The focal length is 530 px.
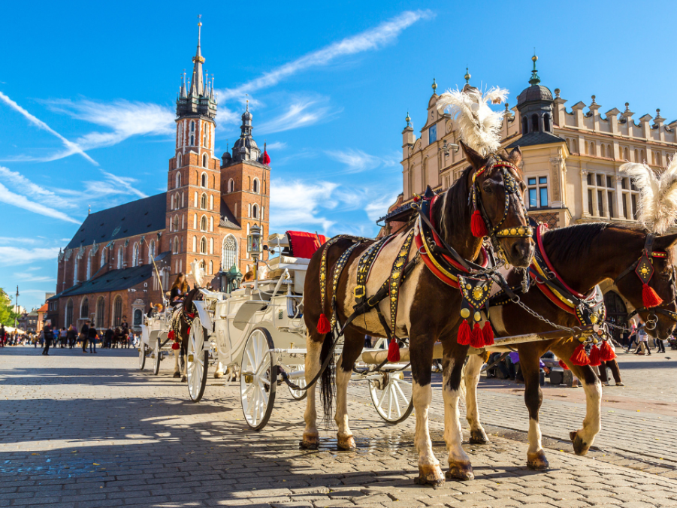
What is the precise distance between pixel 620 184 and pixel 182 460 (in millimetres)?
29934

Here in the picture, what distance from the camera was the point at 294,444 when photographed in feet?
17.5

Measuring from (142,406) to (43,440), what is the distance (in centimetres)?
280

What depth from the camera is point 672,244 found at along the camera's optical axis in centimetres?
429

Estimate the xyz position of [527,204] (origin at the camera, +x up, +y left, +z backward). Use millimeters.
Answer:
(2450, -9288, -25592)

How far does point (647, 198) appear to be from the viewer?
15.4 feet

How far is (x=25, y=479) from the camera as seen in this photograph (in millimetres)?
3933

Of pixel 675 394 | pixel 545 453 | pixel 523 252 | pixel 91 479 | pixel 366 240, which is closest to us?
pixel 523 252

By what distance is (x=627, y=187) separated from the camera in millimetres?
29208

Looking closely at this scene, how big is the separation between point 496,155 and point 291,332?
156 inches

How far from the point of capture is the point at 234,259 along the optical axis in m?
75.0

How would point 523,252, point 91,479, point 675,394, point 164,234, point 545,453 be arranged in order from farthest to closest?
1. point 164,234
2. point 675,394
3. point 545,453
4. point 91,479
5. point 523,252

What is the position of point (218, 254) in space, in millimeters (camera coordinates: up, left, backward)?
(-55, 16462, -72766)

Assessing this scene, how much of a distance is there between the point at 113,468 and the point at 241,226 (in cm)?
7380

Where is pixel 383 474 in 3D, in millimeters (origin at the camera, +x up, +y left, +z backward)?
(-1733, -355, -4125)

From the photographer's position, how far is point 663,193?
459 centimetres

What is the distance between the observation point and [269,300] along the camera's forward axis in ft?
24.0

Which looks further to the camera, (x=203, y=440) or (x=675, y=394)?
(x=675, y=394)

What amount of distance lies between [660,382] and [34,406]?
12.9 m

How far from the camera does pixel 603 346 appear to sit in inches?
174

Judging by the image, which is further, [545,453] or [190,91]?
[190,91]

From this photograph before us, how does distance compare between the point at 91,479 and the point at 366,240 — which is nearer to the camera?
the point at 91,479

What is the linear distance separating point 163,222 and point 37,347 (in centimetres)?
3789
